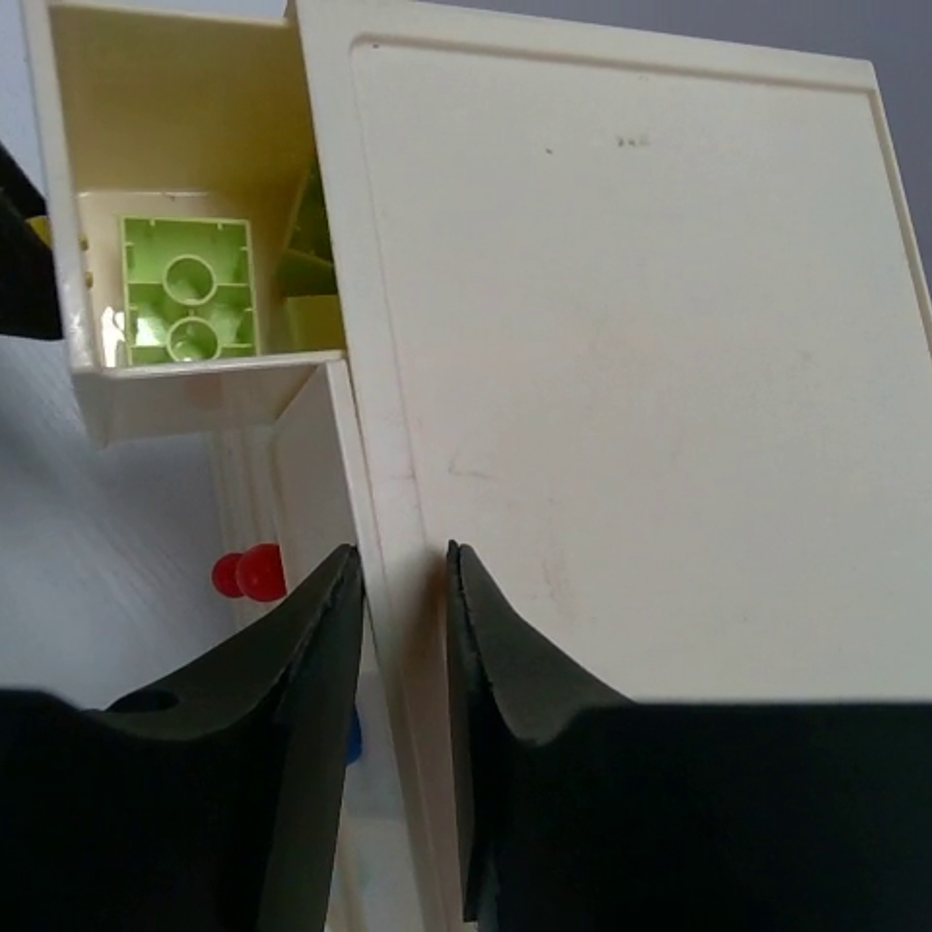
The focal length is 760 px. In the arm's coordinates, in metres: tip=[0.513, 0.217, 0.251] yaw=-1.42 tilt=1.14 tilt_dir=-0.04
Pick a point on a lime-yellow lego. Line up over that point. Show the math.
Lime-yellow lego: at (185, 288)
Going straight down, the gripper lands at: (403, 562)
Gap right in the picture: about -0.043 m
Gap up in the picture: about 0.063 m
Picture right, in the arm's axes = (cos(yaw), sin(yaw)) = (cos(-1.42), sin(-1.42)) = (0.150, -0.989)
Picture up, in the arm's axes = (-sin(yaw), cos(yaw)) = (0.989, 0.150)
Move = gap right * picture right + gap up * picture up = -0.043 * (0.150, -0.989) + 0.063 * (0.989, 0.150) = (0.056, 0.052) m
New position = tip + move = (0.513, 0.217) + (0.056, 0.052) = (0.569, 0.269) m
Length of the move = sqrt(0.056^2 + 0.052^2) = 0.076 m
Lined up before moving (within 0.02 m)? 0.076 >= 0.02, so no
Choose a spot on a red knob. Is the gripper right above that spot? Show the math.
Red knob: at (251, 573)
Going straight down, the gripper lands at: (403, 562)
Gap right in the picture: about -0.012 m
Gap up in the picture: about 0.005 m
Picture right, in the arm's axes = (cos(yaw), sin(yaw)) = (cos(-1.42), sin(-1.42)) = (0.150, -0.989)
Picture up, in the arm's axes = (-sin(yaw), cos(yaw)) = (0.989, 0.150)
Move = gap right * picture right + gap up * picture up = -0.012 * (0.150, -0.989) + 0.005 * (0.989, 0.150) = (0.003, 0.013) m
New position = tip + move = (0.513, 0.217) + (0.003, 0.013) = (0.516, 0.230) m
Length of the move = sqrt(0.003^2 + 0.013^2) = 0.013 m
Lined up (within 0.02 m)? 0.013 < 0.02, so yes
